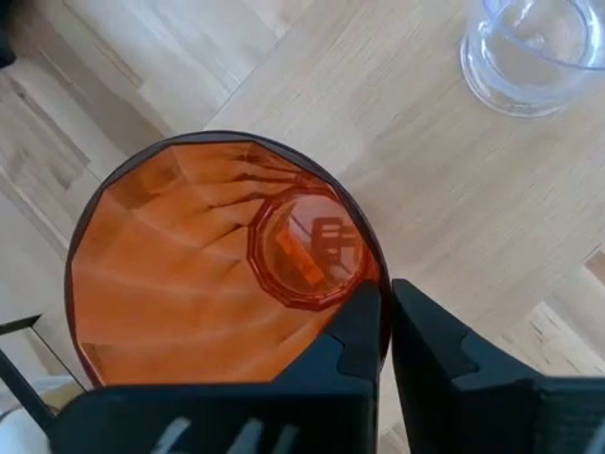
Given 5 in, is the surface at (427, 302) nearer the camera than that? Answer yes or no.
yes
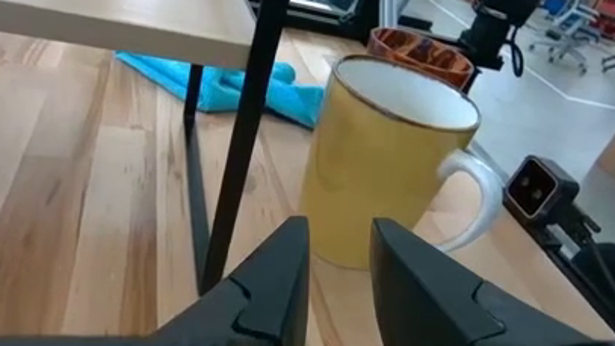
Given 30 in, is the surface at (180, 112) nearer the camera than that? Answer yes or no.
yes
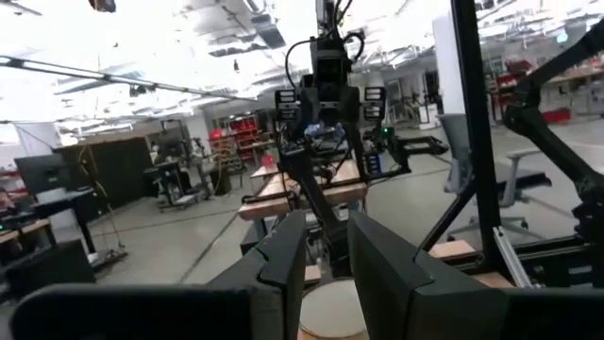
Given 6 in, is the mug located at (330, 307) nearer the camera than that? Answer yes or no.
no
